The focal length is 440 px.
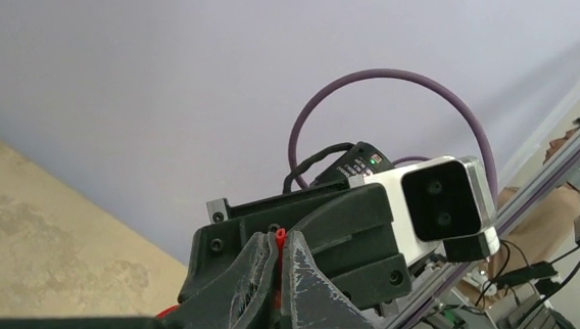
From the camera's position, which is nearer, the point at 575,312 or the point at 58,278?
the point at 58,278

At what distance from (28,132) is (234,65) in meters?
0.45

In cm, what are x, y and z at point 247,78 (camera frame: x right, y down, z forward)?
(-7.6, -15.6, 79.8)

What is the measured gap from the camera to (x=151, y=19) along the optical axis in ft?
2.59

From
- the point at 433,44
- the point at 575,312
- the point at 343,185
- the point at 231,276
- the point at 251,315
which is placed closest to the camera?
the point at 251,315

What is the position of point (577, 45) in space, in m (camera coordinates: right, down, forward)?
(0.490, -0.203, 0.727)

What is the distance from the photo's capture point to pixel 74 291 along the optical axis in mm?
697

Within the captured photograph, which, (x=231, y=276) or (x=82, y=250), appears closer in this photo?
(x=231, y=276)

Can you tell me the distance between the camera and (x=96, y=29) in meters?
0.81

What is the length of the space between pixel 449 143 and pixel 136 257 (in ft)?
2.06

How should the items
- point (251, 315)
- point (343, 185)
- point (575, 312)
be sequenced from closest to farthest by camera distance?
point (251, 315) < point (343, 185) < point (575, 312)

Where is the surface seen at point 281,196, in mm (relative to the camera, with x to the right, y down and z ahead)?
(-5, 18, 250)

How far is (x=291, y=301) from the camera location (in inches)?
3.37

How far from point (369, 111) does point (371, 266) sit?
0.60 m

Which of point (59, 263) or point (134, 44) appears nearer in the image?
point (59, 263)

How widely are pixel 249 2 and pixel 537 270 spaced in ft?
3.59

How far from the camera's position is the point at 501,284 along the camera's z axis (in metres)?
1.27

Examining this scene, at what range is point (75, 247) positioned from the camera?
0.77 metres

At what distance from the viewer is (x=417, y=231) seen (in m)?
0.26

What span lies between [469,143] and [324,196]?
26.23 inches

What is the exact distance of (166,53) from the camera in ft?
2.64

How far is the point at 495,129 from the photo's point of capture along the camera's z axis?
0.78m

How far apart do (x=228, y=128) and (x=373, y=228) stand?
635 millimetres
